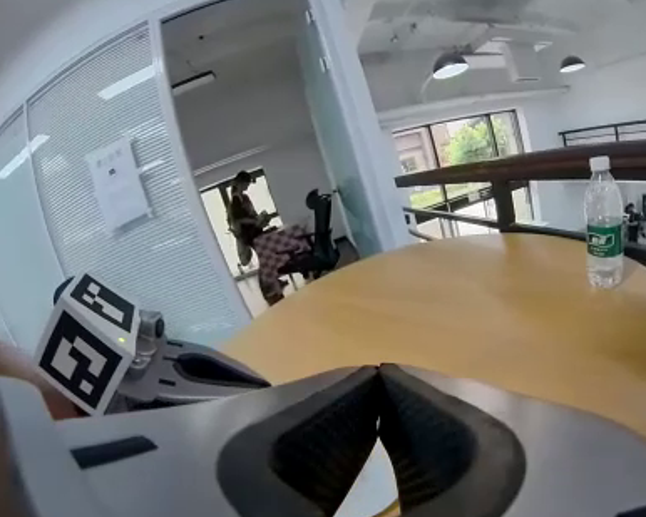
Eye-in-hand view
Measured from the camera, the spot at [529, 199] sits behind the spot at [194, 308] by 3.52 meters.
From the lens, the spot at [442, 131] is about 4.86 meters away.
From the viewpoint of this photo, the spot at [243, 32] is 2.69 meters away.
